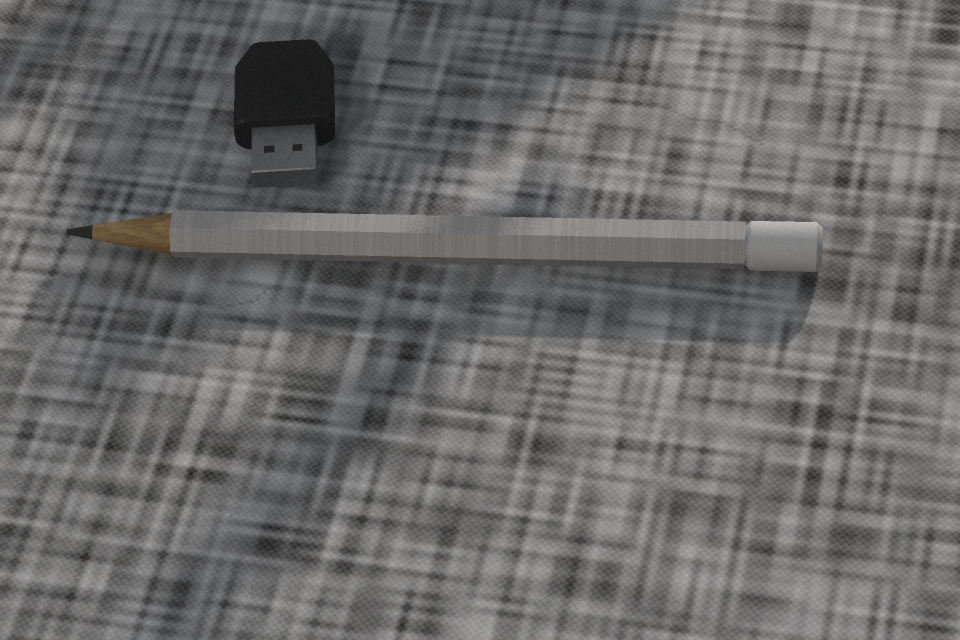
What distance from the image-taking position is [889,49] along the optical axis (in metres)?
0.642

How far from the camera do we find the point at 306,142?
623mm

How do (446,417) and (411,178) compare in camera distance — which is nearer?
(446,417)

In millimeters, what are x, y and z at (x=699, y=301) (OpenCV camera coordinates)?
(39, -3, 600)

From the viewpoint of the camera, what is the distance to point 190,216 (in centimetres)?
60.8

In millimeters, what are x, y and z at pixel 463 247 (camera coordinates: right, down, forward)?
(-3, -13, 603)

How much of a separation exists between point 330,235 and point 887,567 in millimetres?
120

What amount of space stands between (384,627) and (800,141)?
13.5 cm

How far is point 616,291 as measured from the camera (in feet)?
1.977

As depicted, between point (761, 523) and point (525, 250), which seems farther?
point (525, 250)

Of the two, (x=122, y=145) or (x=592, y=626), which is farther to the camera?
(x=122, y=145)

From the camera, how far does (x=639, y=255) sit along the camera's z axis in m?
0.601

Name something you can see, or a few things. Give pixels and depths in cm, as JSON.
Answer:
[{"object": "plug", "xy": [284, 110], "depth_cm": 62.7}]

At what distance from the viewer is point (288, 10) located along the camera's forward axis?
65.8 cm

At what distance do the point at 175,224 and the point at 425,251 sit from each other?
4.6 centimetres

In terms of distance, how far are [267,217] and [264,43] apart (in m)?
0.048

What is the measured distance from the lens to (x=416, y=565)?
56.2 cm

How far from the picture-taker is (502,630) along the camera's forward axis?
0.552 meters
